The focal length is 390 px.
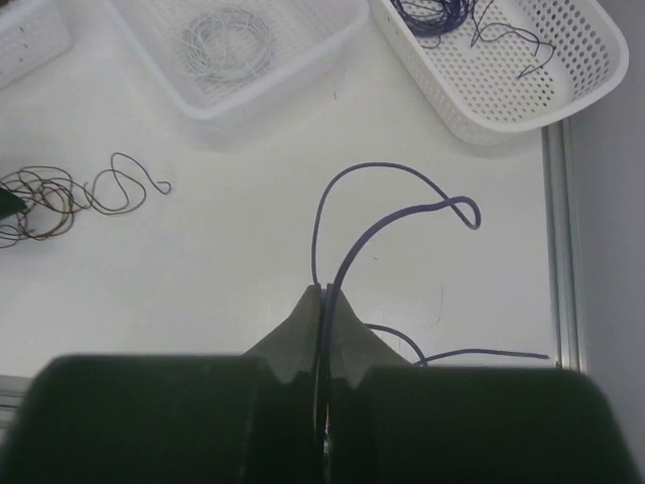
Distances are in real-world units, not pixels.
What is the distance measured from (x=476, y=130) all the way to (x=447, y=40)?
0.640ft

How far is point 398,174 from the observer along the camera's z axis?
1.754ft

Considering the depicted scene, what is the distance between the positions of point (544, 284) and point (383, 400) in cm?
55.3

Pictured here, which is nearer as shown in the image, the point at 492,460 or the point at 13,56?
the point at 492,460

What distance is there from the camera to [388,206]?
0.523 metres

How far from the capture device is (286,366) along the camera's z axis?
0.234 feet

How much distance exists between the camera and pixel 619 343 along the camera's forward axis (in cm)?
47.0

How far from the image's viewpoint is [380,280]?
1.635 ft

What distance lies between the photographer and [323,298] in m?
0.120

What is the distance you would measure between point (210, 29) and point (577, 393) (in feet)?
2.195

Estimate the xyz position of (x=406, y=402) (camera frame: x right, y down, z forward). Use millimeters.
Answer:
(6, 13, 30)

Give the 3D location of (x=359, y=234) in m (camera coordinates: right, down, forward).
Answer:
(0.044, -0.011, 0.514)

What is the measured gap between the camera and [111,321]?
0.481 metres

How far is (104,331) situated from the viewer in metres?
0.478

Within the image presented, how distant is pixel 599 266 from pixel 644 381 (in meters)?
0.147

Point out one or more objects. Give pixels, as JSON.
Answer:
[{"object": "single purple wire", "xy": [399, 215]}]

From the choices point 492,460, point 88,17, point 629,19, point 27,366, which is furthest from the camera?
point 88,17

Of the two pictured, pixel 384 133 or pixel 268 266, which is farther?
pixel 384 133
